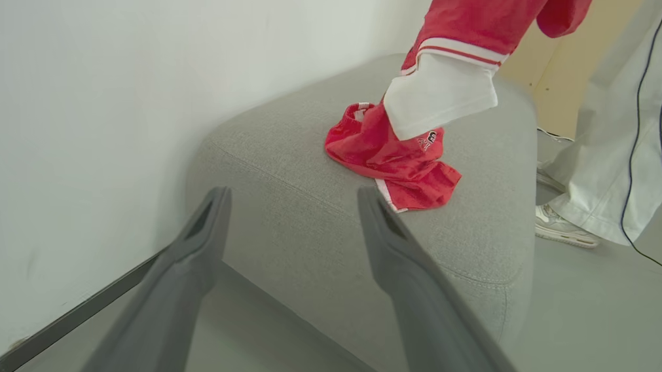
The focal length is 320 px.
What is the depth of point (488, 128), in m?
0.696
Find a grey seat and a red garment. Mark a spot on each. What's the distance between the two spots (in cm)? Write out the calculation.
Grey seat: pixel (296, 245), depth ≈ 46.7 cm
Red garment: pixel (416, 180), depth ≈ 43.6 cm
Difference in the image plane ≈ 18.9 cm
Depth difference = 46.7 − 43.6 = 3.1 cm
Total distance = √(difference in the image plane² + depth difference²) = √(18.9² + 3.1²) = 19.2 cm
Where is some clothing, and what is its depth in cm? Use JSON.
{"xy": [587, 167], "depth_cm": 85.2}
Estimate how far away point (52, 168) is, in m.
0.423
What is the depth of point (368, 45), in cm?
110.9
